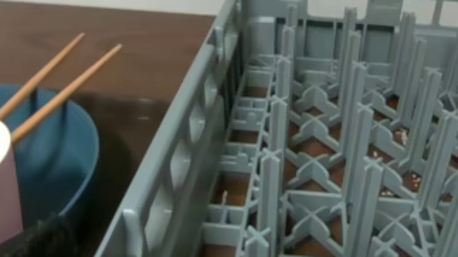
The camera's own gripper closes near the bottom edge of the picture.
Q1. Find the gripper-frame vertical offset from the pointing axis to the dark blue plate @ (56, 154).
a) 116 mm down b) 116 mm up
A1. a

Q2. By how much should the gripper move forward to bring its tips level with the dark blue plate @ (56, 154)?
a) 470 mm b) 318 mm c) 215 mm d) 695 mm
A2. c

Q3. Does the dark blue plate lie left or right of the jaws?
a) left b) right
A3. a

